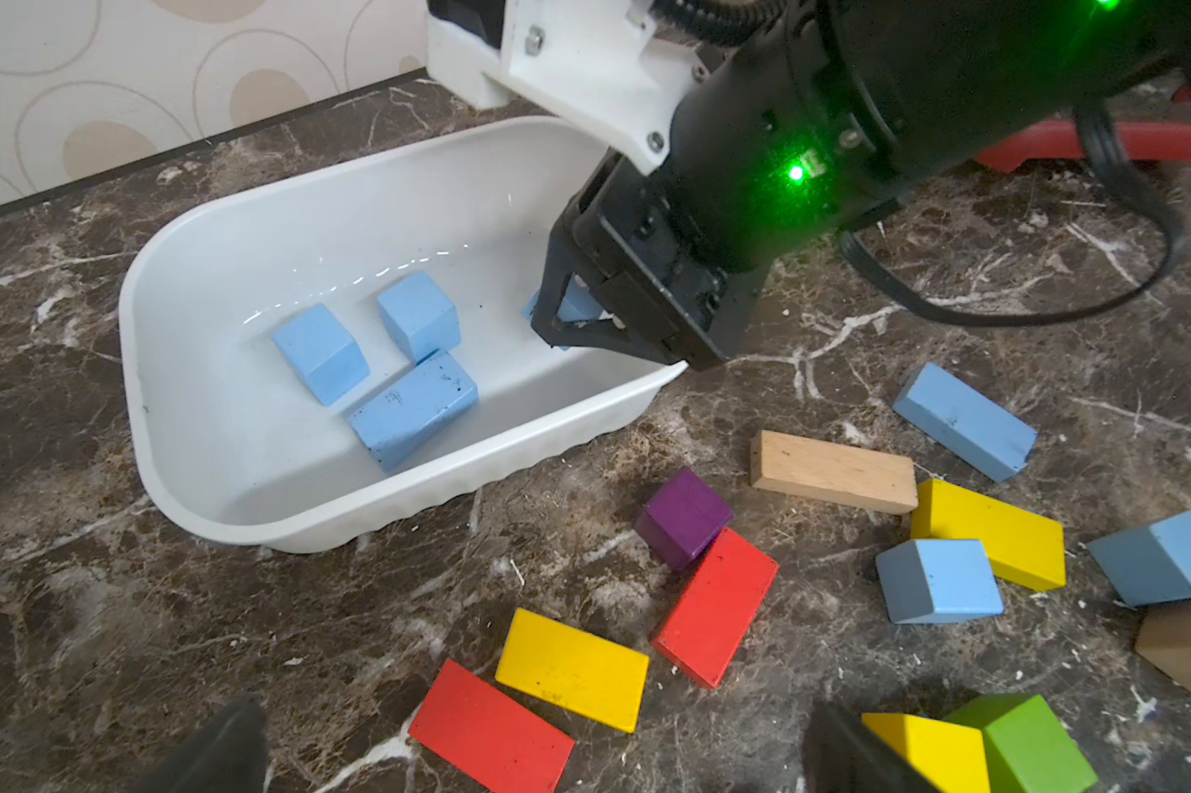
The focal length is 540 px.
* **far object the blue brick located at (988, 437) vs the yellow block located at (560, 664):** The blue brick
